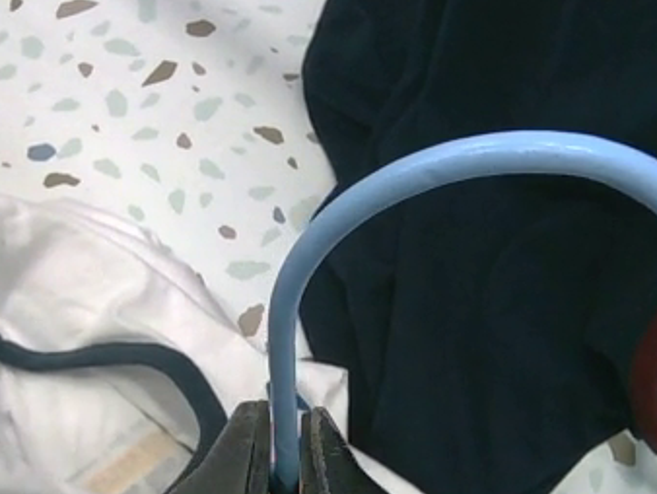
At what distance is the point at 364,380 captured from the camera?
37.0cm

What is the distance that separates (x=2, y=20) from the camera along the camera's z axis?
48.0 centimetres

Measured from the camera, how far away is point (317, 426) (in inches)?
4.89

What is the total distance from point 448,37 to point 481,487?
0.706 ft

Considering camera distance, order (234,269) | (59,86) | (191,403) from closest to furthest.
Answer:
1. (191,403)
2. (234,269)
3. (59,86)

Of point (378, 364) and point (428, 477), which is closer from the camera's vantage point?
point (428, 477)

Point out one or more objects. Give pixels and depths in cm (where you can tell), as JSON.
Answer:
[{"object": "hanger", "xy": [492, 150]}, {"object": "table", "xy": [142, 10], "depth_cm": 50.3}]

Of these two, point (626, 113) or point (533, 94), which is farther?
point (533, 94)

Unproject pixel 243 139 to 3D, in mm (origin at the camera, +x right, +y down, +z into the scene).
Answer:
(-51, -64, 467)

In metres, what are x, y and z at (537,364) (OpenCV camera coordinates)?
(0.091, 0.052, 0.334)

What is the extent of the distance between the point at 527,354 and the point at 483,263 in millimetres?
51

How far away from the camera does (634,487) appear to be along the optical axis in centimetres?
40.1

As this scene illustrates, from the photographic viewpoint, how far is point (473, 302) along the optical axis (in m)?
0.359

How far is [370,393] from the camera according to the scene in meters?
0.364

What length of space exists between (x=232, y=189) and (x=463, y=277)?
0.499 ft

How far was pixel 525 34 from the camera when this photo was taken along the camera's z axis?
0.352 metres

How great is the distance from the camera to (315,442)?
0.380 feet

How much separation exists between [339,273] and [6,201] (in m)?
0.163
